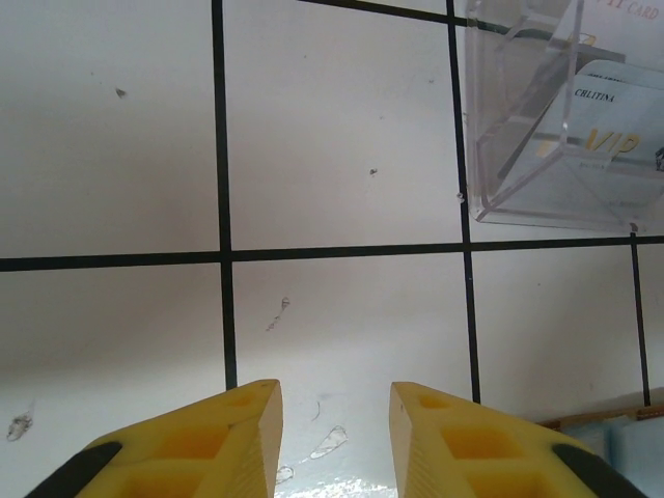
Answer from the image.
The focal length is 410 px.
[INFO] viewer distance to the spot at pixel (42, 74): 13.0 centimeters
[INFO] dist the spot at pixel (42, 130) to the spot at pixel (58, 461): 10.4 centimeters
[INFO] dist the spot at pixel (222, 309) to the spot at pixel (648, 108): 17.4 centimeters
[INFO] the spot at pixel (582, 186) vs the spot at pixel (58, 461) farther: the spot at pixel (582, 186)
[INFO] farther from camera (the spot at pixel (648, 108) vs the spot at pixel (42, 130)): the spot at pixel (648, 108)
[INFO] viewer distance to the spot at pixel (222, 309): 14.3 centimeters
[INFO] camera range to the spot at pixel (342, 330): 15.6 centimeters
